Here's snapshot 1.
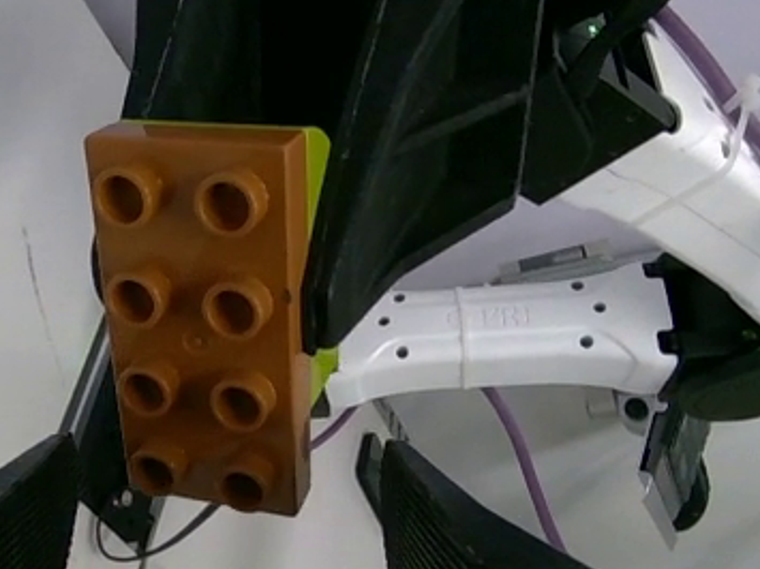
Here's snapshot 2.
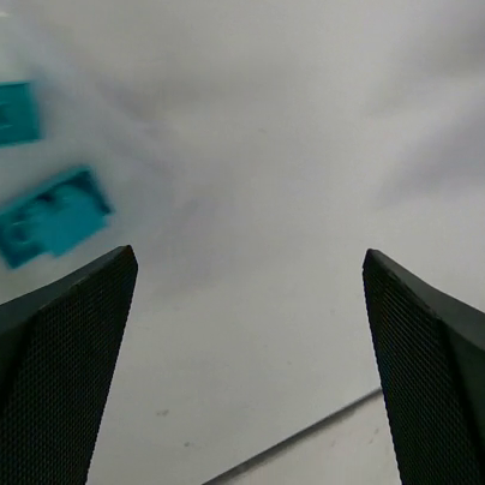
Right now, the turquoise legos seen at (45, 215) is 15.9cm from the gripper tips.
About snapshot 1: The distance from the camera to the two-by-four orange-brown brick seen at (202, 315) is 12.7cm.
